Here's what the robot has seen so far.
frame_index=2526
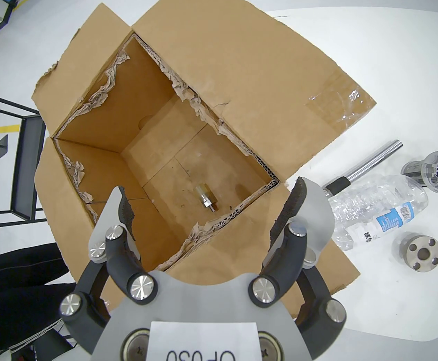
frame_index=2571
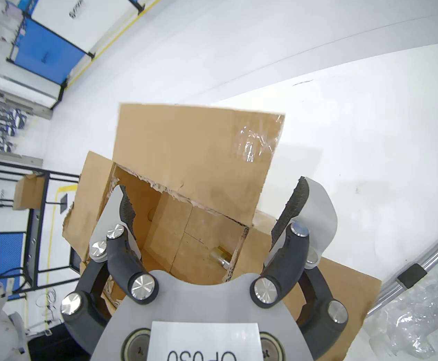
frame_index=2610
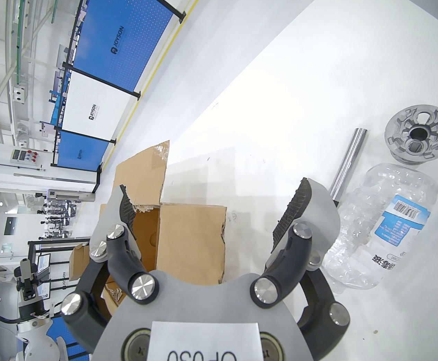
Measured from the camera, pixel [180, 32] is 200.3 centimeters away.
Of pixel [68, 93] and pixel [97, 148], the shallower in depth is pixel [68, 93].
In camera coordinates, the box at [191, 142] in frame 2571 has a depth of 23.5 centimeters.
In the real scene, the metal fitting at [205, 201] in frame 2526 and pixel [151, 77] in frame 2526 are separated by 25.9 centimeters, point to point.
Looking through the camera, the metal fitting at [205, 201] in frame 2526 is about 32.6 centimeters away.
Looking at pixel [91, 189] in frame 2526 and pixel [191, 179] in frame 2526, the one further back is pixel [191, 179] in frame 2526.
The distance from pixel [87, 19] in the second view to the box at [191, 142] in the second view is 345.2 centimeters.
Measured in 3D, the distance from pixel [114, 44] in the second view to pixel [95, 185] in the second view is 308.1 centimeters.
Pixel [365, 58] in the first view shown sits 28.4 centimeters from the camera.
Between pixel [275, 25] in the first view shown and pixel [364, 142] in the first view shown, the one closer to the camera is pixel [275, 25] in the first view shown.
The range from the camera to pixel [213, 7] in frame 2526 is 19.2 centimeters.
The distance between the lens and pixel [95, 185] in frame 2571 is 35.2 centimeters.
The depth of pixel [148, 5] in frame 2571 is 192.7 centimeters.
